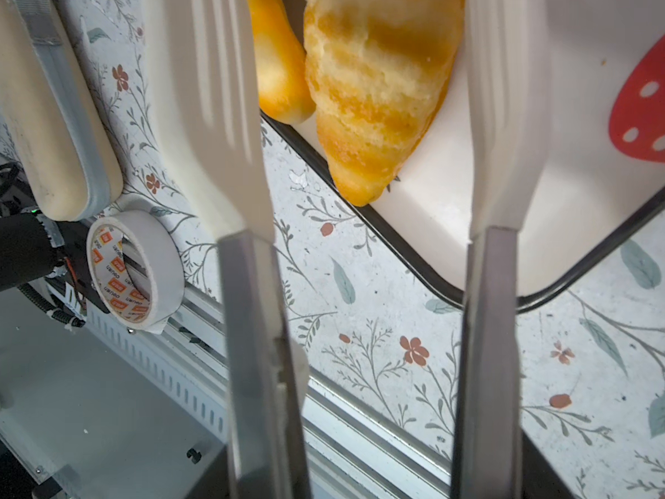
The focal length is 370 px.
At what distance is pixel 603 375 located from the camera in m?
0.168

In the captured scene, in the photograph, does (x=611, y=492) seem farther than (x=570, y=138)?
Yes

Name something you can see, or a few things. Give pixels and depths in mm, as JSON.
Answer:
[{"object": "pale beige block", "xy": [24, 85], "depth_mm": 293}, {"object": "tape roll", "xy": [134, 275], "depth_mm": 375}]

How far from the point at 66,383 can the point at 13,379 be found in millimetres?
186

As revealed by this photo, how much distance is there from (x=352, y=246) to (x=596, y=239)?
12.8cm

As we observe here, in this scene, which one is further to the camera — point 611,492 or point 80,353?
point 80,353

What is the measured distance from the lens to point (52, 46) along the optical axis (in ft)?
0.974

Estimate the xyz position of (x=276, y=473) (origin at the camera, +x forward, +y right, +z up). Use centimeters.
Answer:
(6.3, -0.8, -3.2)

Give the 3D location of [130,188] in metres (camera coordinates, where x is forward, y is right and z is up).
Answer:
(0.336, -0.167, 0.050)

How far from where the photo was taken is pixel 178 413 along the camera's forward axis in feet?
1.318

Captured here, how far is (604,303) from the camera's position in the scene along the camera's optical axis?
15.7cm

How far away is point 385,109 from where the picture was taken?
0.466 feet

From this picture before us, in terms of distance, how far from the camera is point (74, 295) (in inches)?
17.95

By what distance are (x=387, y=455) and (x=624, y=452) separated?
142 millimetres

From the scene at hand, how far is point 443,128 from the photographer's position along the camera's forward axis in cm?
16.9

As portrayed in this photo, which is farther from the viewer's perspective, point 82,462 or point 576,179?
point 82,462

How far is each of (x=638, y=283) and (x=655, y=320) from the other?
0.017 meters

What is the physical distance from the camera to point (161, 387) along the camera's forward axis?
0.406 meters
